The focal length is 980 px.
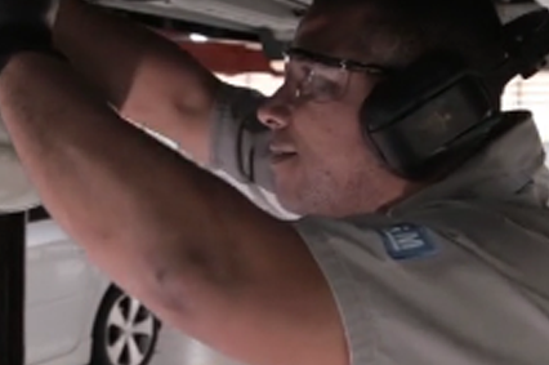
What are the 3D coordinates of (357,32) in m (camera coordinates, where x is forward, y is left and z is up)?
(1.17, -0.10, 0.18)

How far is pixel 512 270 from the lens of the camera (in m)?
0.99

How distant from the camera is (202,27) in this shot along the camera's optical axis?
2.39 metres

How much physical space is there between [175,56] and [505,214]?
67cm

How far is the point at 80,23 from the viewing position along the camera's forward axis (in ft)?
4.53

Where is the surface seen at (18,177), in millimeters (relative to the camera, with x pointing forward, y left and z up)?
(1050, 278, 5)

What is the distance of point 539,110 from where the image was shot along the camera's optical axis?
13438mm

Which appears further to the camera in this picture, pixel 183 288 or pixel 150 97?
pixel 150 97

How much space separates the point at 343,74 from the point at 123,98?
51 cm

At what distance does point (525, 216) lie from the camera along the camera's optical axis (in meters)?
1.12

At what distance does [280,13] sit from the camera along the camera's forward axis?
2.15 metres

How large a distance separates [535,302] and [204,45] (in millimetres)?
3135

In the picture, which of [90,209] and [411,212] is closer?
[90,209]

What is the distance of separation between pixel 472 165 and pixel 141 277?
484 mm

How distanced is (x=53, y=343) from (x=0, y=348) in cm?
137

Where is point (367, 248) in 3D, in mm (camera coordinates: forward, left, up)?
(916, -85, -60)

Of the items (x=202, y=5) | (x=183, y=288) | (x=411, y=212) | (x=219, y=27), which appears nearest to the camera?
(x=183, y=288)

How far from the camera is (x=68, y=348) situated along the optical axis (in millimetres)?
4000

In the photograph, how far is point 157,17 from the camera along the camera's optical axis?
2.26 m

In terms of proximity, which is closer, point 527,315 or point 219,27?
point 527,315

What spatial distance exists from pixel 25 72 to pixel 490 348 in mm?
508

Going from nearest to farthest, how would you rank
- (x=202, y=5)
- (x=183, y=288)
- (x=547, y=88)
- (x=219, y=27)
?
1. (x=183, y=288)
2. (x=202, y=5)
3. (x=219, y=27)
4. (x=547, y=88)

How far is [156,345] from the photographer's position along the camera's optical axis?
17.0 ft
